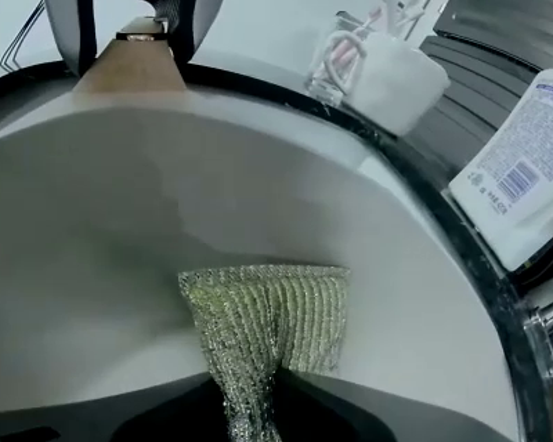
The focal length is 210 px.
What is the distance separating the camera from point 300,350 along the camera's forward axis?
0.097m

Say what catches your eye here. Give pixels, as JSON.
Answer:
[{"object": "grey-green mesh scrubber", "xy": [271, 325]}]

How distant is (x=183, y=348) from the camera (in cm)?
9.3

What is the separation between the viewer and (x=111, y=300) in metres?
0.083

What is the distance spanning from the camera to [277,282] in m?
0.106

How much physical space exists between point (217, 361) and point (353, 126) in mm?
221

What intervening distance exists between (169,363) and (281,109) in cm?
20.1

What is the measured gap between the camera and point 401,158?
17.0 cm

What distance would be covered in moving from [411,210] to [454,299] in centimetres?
8.4

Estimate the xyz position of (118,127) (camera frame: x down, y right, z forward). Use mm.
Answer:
(-38, -58, 67)

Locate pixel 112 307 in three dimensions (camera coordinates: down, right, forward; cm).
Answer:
(4.1, -8.4, 8.3)

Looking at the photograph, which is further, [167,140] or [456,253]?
[456,253]

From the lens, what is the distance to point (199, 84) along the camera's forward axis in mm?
144

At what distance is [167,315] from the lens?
0.096 meters

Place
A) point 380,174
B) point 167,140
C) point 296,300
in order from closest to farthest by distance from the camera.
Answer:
1. point 167,140
2. point 296,300
3. point 380,174

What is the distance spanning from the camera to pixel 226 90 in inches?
6.02

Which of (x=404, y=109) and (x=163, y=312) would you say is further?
(x=404, y=109)
